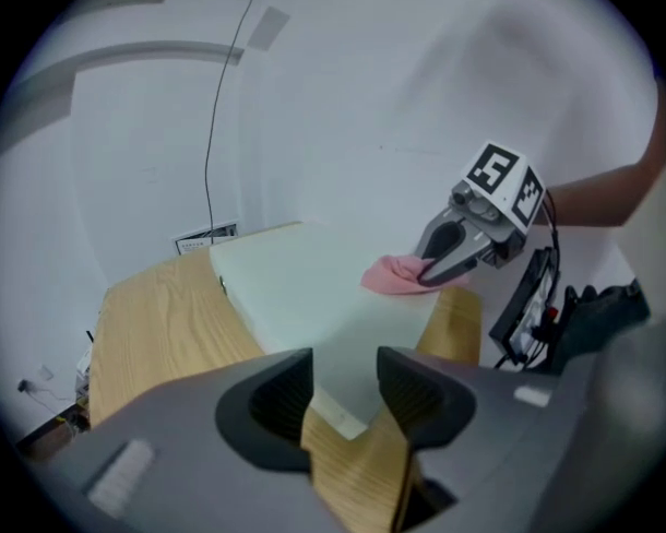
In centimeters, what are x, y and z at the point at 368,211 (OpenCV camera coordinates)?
(8.8, -13.9, 39.6)

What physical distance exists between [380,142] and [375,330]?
385 millimetres

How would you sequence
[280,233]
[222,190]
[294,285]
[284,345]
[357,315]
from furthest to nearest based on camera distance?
[222,190], [280,233], [294,285], [357,315], [284,345]

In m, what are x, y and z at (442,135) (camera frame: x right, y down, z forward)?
(0.207, -0.253, 0.229)

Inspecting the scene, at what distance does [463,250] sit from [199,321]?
0.37m

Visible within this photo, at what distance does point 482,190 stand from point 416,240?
21.2cm

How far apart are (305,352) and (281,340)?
5.0 centimetres

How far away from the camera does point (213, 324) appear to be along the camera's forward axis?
20.0 cm

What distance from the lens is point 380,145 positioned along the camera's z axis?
1.035 ft

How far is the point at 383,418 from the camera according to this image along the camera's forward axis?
0.12 meters

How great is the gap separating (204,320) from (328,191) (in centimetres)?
43.0

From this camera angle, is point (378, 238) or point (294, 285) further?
point (378, 238)

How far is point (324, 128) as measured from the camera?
15.20 inches

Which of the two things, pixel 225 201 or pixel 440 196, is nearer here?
pixel 440 196

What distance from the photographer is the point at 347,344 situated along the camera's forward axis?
133 mm

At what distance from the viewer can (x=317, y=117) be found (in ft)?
1.26

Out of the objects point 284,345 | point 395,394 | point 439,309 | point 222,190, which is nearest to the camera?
point 395,394

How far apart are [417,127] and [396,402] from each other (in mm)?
423

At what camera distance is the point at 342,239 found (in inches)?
12.89

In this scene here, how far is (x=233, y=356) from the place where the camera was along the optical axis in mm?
167

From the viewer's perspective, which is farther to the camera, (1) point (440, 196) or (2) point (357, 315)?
(1) point (440, 196)

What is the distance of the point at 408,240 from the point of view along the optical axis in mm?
351

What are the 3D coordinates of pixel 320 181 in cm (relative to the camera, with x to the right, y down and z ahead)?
(-3.9, -25.5, 46.6)
